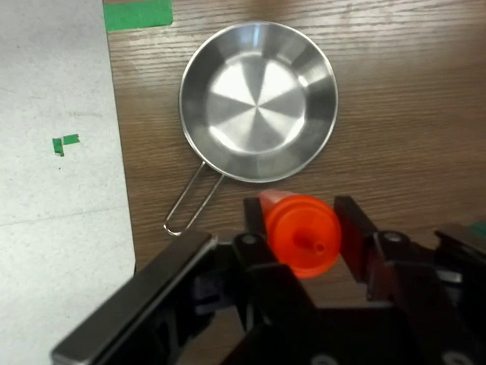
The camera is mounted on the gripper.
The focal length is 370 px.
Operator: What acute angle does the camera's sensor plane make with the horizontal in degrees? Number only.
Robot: 7
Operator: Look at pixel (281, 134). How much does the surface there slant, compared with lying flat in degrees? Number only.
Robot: 3
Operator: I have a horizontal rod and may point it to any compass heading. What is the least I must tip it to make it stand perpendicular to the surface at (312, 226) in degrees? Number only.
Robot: 85
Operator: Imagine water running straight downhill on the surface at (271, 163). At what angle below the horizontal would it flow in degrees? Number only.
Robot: 45
